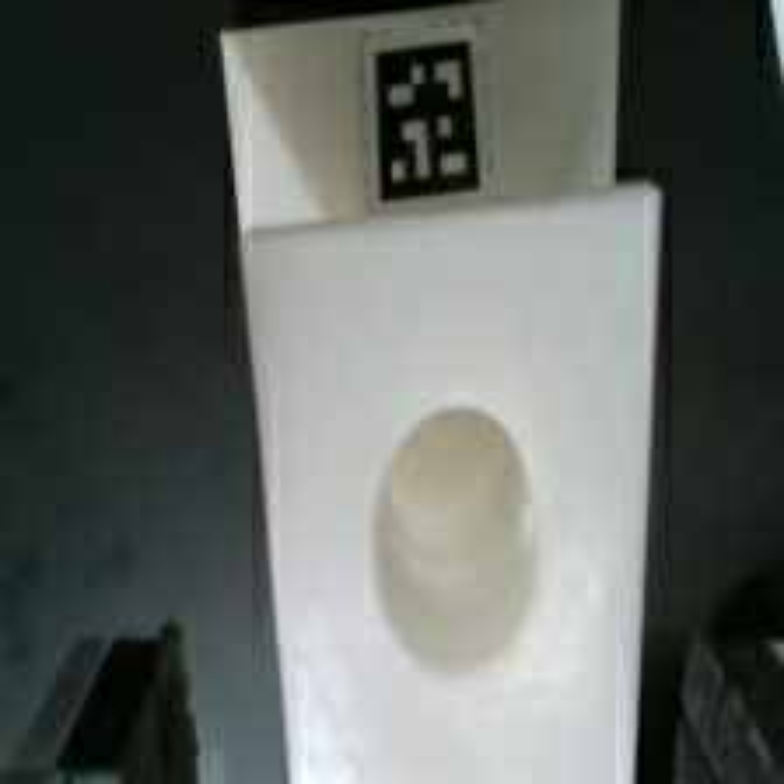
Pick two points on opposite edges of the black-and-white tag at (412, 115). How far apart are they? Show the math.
Real size ≈ 2.8 cm
Edge pixels: (364, 120), (486, 109)
Apparent size = √((486 − 364)² + (120 − 109)²) = 122 px
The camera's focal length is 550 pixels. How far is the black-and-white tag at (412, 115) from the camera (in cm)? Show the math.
Distance from the camera = focal length × real size / apparent size = 550 × 2.8 / 122 = 12.6 cm
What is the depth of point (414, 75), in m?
0.13
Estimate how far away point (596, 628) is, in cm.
8.6
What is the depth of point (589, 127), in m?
0.13
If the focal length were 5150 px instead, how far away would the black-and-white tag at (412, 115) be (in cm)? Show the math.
Distance from the camera = focal length × real size / apparent size = 5150 × 2.8 / 122 = 118.2 cm
